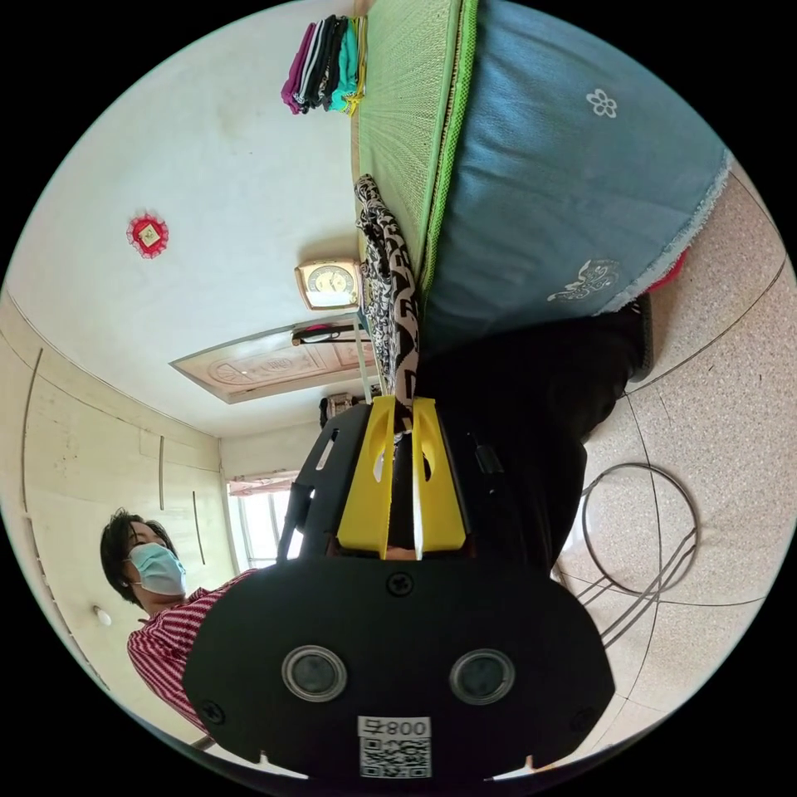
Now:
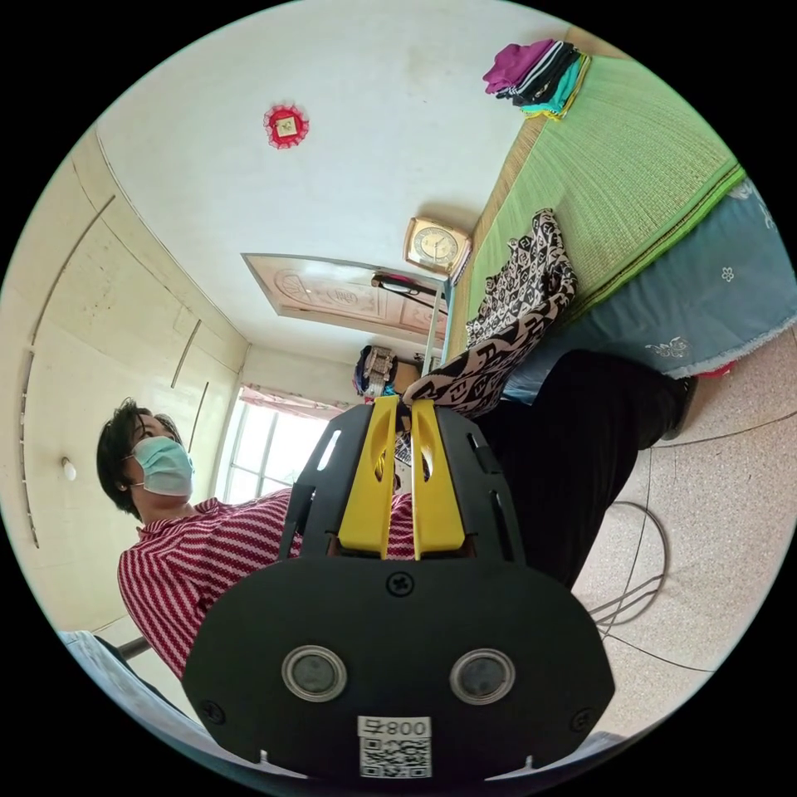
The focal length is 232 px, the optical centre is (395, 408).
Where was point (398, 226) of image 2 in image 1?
[288, 281]
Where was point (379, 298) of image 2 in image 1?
[310, 352]
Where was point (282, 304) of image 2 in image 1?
[229, 392]
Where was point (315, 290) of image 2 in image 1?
[249, 369]
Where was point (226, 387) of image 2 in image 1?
[213, 489]
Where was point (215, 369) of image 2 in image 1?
[196, 476]
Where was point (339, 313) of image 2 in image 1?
[283, 380]
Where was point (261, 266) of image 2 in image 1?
[191, 367]
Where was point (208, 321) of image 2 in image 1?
[170, 434]
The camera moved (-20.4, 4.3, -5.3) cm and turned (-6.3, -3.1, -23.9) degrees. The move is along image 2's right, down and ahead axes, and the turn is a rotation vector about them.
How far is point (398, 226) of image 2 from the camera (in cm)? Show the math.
Same point in image 1: (288, 281)
Lens distortion: too large to triangulate
Depth ≈ 114.1 cm
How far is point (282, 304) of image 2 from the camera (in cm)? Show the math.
Same point in image 1: (229, 392)
Lens distortion: too large to triangulate
Depth ≈ 232.5 cm
